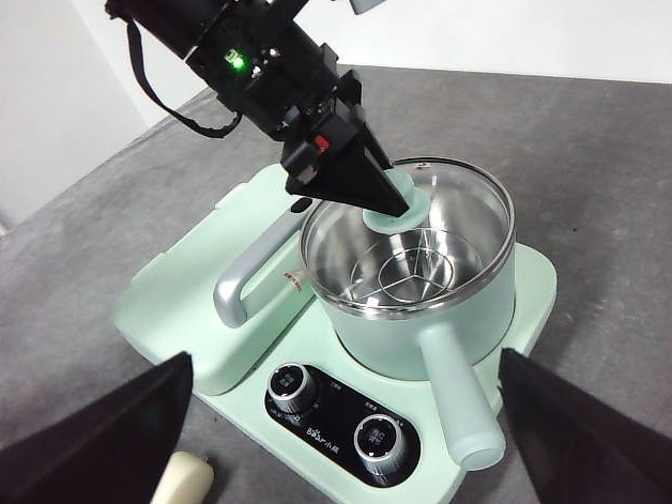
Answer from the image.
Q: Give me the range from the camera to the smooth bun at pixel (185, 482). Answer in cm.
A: 38.3 cm
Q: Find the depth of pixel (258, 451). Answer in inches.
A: 16.5 in
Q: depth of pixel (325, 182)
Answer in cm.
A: 31.3 cm
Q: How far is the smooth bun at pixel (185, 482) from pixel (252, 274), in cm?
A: 17.0 cm
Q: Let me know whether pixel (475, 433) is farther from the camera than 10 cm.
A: yes
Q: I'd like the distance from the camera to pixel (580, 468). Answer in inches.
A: 3.4 in
